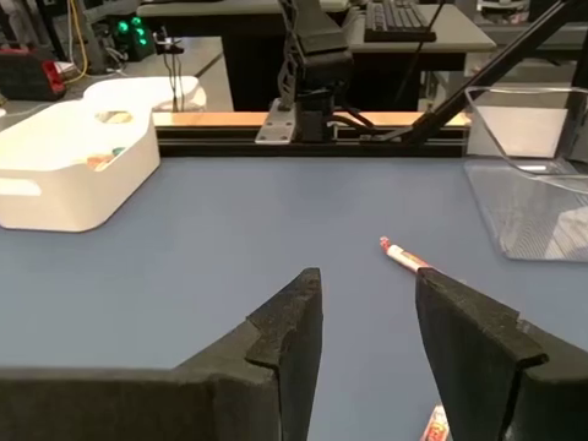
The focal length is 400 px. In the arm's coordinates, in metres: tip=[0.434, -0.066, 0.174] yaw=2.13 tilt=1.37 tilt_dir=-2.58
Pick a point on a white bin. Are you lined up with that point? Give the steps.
White bin: pixel (31, 179)
Going straight down, the gripper lands: below the image
Error right in the image ≈ -0.311 m
Error up in the image ≈ 0.269 m
Image right, in the arm's axes = (cos(yaw), sin(yaw)) = (cos(2.13), sin(2.13)) = (-0.531, 0.848)
Image up, in the arm's axes = (-sin(yaw), cos(yaw)) = (-0.848, -0.531)
Move = error right · image right + error up · image up = -0.311 · (-0.531, 0.848) + 0.269 · (-0.848, -0.531) = (-0.063, -0.407) m
Target = tip + move = (0.434, -0.066) + (-0.063, -0.407) = (0.371, -0.473) m
Distance to move = √((-0.063)² + (-0.407)²) = 0.412 m
Lined up (within 0.02 m)? 0.412 ≥ 0.02, so no
